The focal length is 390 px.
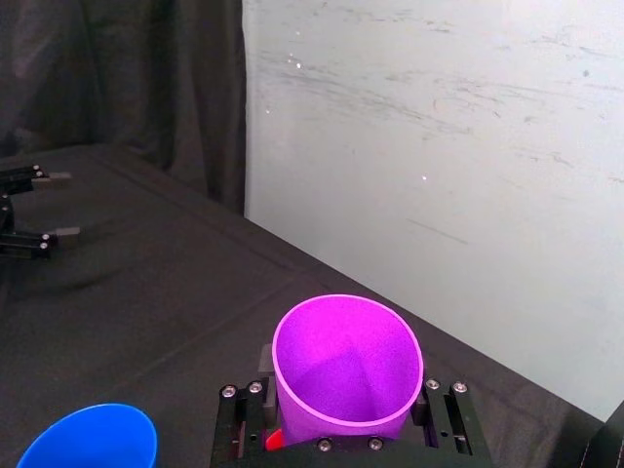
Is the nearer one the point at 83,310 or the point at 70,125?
the point at 83,310

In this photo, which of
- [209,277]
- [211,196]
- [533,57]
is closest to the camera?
[209,277]

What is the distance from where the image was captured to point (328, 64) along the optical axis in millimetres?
735

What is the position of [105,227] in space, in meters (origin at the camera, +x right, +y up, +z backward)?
(-0.290, 0.017, -0.528)

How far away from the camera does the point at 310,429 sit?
0.468ft

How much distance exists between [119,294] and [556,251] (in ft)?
2.00

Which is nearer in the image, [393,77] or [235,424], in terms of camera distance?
[235,424]

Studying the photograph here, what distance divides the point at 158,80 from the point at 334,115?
0.37 m

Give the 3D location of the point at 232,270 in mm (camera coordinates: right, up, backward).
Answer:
(-102, -37, -473)

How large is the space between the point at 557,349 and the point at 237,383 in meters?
0.56

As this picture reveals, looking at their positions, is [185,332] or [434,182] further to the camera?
[434,182]

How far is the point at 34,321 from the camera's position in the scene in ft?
1.22

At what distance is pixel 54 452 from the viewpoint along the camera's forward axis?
20.5cm

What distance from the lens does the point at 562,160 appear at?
54.1cm

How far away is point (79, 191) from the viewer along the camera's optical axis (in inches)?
24.01

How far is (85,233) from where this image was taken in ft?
1.67

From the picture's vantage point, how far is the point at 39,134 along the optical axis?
0.71 meters

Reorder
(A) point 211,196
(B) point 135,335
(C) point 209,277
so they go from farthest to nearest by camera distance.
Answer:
1. (A) point 211,196
2. (C) point 209,277
3. (B) point 135,335

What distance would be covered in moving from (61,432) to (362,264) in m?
0.69

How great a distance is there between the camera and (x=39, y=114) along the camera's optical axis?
0.70 m

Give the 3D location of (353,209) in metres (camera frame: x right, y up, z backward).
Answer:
(0.080, 0.066, -0.814)

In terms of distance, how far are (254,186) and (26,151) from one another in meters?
0.48

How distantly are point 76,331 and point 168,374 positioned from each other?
0.11m
